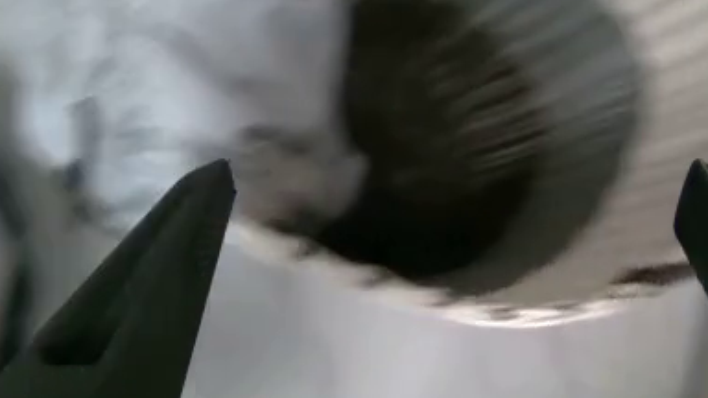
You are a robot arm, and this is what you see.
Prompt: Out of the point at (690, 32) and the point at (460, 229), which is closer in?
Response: The point at (690, 32)

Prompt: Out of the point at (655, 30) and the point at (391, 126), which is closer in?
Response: The point at (655, 30)

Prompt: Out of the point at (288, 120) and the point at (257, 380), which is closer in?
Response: The point at (288, 120)

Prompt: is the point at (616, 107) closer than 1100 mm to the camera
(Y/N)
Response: Y

